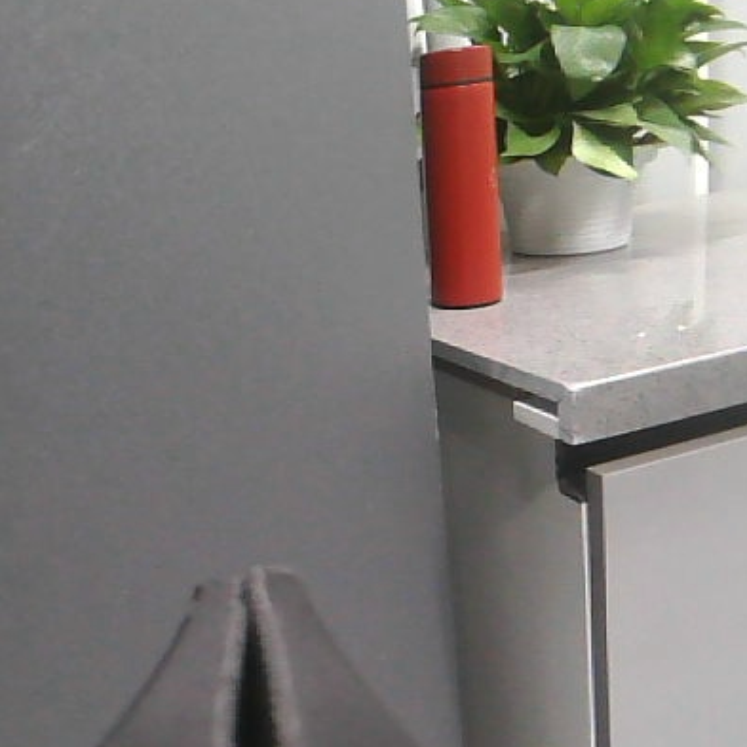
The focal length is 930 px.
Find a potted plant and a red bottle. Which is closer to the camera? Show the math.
Potted plant: at (574, 59), depth ≈ 107.3 cm
Red bottle: at (460, 173), depth ≈ 92.5 cm
Depths: 92.5 < 107.3
Closer to the camera: red bottle
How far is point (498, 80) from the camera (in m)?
1.13
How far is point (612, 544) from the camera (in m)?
0.71
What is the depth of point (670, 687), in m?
0.77
